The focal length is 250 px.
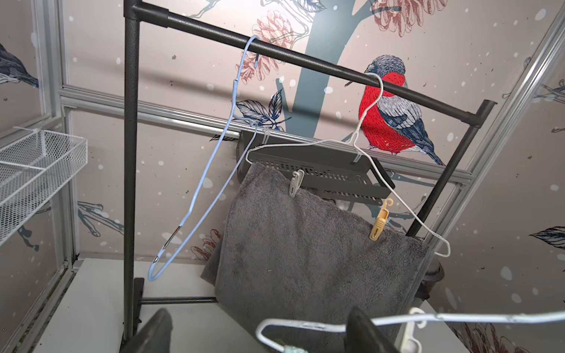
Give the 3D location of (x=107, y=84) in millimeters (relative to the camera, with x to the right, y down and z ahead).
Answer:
(-398, -195, 527)

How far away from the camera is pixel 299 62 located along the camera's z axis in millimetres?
357

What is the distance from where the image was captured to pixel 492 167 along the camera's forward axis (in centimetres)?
87.1

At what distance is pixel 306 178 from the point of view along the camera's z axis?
576mm

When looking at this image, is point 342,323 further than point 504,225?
No

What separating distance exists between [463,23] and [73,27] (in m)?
0.935

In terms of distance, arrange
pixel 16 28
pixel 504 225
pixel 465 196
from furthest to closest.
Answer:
pixel 465 196
pixel 504 225
pixel 16 28

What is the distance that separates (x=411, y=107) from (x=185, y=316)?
822mm

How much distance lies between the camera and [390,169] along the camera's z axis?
0.799 meters

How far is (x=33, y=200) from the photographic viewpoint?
1.109 ft

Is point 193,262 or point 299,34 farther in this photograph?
point 193,262

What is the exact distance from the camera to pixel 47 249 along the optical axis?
57.1 centimetres

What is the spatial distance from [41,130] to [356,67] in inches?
28.58

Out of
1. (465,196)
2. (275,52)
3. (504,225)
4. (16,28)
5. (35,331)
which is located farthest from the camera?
(465,196)

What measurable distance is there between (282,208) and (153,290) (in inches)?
16.48

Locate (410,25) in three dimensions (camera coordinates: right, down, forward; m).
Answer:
(0.323, -0.364, 0.680)

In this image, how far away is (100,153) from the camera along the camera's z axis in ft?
1.924

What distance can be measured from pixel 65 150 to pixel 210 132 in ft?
0.967

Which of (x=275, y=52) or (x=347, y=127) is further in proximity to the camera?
(x=347, y=127)

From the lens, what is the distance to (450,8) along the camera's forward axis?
0.686m

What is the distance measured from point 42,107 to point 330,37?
2.188 ft

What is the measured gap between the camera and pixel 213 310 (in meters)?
0.633

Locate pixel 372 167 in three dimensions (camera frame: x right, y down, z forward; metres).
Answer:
(0.254, -0.025, 0.753)
